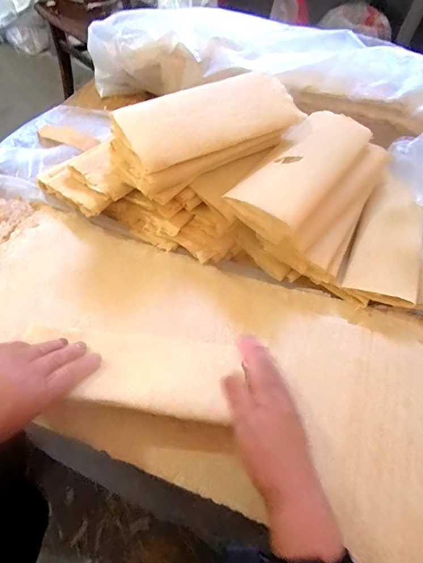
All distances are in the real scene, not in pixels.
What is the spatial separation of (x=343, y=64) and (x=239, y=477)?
0.826 metres

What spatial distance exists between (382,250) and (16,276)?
52.9 cm

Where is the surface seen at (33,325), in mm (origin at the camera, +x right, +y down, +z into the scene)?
(-225, 56, 445)

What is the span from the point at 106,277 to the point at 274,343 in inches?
10.02

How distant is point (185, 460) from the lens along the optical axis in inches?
15.36

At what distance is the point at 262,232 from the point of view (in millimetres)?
509

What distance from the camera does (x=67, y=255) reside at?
0.512 m

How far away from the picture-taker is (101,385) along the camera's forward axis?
0.369 meters

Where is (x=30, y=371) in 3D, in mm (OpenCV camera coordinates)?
(-175, 87, 339)

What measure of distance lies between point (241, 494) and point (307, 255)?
31.2cm

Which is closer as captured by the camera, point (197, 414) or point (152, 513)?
point (197, 414)

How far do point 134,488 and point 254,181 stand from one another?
0.727m

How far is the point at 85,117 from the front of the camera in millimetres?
803

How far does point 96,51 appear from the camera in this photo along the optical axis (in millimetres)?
809

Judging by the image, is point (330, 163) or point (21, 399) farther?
point (330, 163)

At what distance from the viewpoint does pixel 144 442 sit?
0.396 meters

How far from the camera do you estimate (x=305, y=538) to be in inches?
11.62

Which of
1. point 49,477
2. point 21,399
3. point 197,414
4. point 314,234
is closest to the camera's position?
point 21,399

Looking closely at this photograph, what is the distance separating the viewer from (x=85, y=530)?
0.754 m

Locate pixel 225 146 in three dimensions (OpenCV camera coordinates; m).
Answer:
(0.021, -0.198, 0.515)

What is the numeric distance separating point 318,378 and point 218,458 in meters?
0.162

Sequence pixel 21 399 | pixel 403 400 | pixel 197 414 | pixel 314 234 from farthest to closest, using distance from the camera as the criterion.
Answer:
1. pixel 314 234
2. pixel 403 400
3. pixel 197 414
4. pixel 21 399
